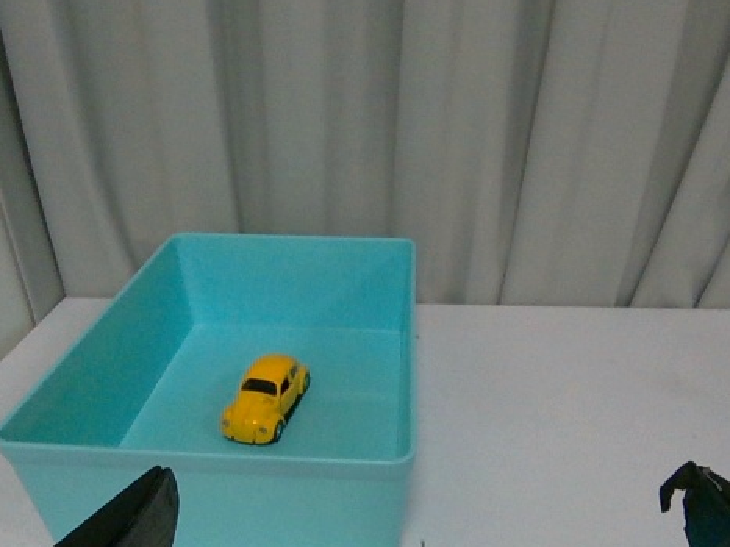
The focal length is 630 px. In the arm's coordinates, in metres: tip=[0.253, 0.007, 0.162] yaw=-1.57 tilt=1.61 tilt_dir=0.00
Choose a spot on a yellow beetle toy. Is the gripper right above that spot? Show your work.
Yellow beetle toy: pixel (266, 399)
Spot straight below the gripper: below the picture
Gap right in the picture: about -0.078 m
Gap up in the picture: about 0.323 m
Picture right, in the arm's axes = (cos(yaw), sin(yaw)) = (cos(-1.57), sin(-1.57)) = (0.001, -1.000)
Picture up, in the arm's axes = (-sin(yaw), cos(yaw)) = (1.000, 0.001)
Move = gap right * picture right + gap up * picture up = -0.078 * (0.001, -1.000) + 0.323 * (1.000, 0.001) = (0.323, 0.078) m
Target = tip + move = (0.253, 0.007) + (0.323, 0.078) = (0.576, 0.085) m
Length of the move = sqrt(0.323^2 + 0.078^2) = 0.332 m
Lined up (within 0.02 m)? 0.332 >= 0.02, so no
